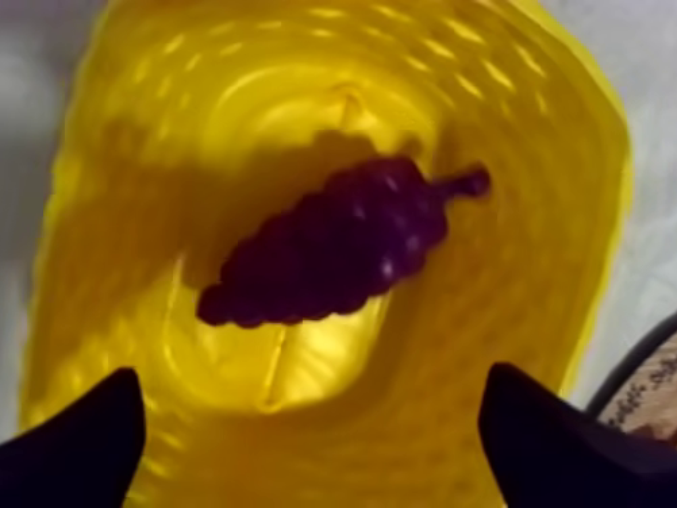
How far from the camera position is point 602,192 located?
0.17 meters

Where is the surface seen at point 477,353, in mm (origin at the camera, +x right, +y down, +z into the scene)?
(60, 43, 218)

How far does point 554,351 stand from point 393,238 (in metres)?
0.08

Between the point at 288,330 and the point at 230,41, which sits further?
the point at 288,330

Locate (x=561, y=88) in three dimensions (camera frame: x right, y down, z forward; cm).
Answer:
(8.1, -5.9, 17.0)

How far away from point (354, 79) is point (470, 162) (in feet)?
0.21

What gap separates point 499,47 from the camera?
0.575 feet

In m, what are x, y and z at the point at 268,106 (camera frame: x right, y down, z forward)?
(-0.032, -0.068, 0.232)

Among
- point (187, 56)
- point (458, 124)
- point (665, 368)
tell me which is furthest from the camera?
point (665, 368)

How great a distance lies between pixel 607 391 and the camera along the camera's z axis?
298 mm

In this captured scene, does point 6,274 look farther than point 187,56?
Yes

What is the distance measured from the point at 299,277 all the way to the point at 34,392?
11.4cm

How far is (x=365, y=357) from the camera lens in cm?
26.1

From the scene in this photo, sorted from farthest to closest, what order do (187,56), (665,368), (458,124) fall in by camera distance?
(665,368)
(458,124)
(187,56)

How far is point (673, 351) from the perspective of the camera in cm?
28.7

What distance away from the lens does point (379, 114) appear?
0.24m

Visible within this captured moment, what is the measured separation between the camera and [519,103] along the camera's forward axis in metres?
0.19

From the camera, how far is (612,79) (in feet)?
0.88

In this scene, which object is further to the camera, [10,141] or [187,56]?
[10,141]

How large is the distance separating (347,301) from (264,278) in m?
0.04

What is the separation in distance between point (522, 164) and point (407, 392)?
0.12 m

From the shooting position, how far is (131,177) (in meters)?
0.19

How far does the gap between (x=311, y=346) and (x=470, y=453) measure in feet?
0.32
